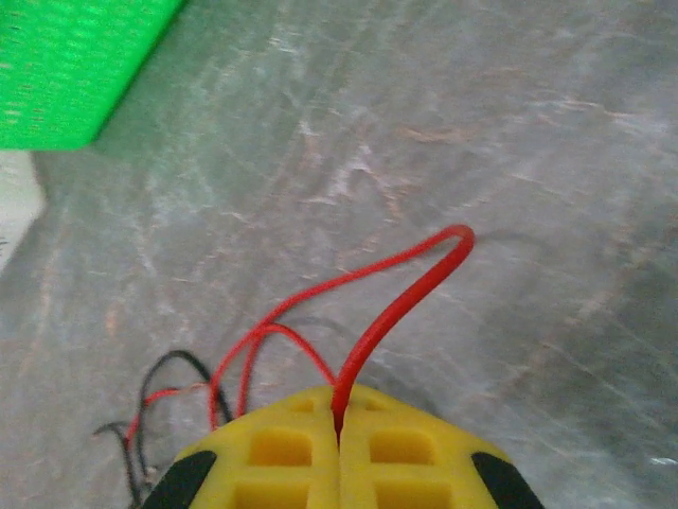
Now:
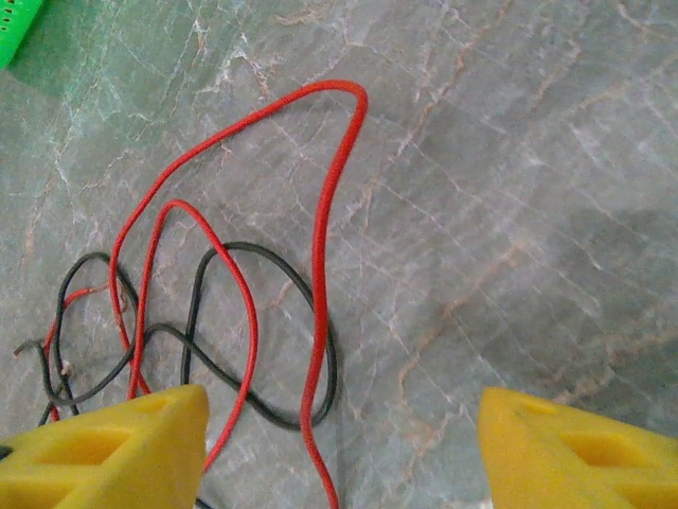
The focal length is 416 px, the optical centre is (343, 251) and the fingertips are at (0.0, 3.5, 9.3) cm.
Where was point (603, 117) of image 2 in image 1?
out of view
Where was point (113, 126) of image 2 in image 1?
[205, 221]
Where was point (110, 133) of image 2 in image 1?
[201, 228]
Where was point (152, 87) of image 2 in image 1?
[249, 186]
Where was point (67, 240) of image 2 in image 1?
[153, 331]
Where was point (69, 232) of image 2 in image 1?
[155, 324]
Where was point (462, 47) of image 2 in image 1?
[675, 200]
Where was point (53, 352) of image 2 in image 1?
[135, 447]
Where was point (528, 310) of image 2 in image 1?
out of view
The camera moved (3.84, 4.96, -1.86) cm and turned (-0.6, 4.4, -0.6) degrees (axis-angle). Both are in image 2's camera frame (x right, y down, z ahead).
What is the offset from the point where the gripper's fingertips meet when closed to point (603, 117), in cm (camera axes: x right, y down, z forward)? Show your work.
In image 1: out of view, so can't triangulate
Depth ≈ 10.7 cm
Right of the camera = (x − centre x) × depth / focal length = (603 − 343) × 10.7 / 416 = 6.7 cm
Down from the camera = (y − centre y) × depth / focal length = (117 − 251) × 10.7 / 416 = -3.4 cm
Offset = (right, down, depth) − fingertips = (6.7, -3.4, 10.7) − (0.0, 3.5, 9.3) = (6.7, -6.9, 1.4) cm
Between the fingers? no
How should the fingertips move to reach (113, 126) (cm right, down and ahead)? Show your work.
In image 1: (205, 221)
Lens distortion: small
Corrected for the turn = (205, 221) rotated by (0.6, -4.4, 0.6) degrees = (169, 214)
Disparity in y = 214 − 126 = 88 px
Pixels from centre = 214 − 251 = -37 px
Depth = (focal length × move down − pixels from centre × move ahead) / disparity = (416 × 4.96 − (-37) × (-1.86)) / 88 = (2063.36 − 68.82) / 88 = 1994.54 / 88 = 22.7 cm
Right of the camera = (x − centre x) × depth / focal length = (113 − 343) × 22.7 / 416 = -12.6 cm
Down from the camera = (y − centre y) × depth / focal length = (126 − 251) × 22.7 / 416 = -6.8 cm
Offset = (right, down, depth) − fingertips = (-12.6, -6.8, 22.7) − (0.0, 3.5, 9.3) = (-12.6, -10.3, 13.4) cm
Between the fingers? no
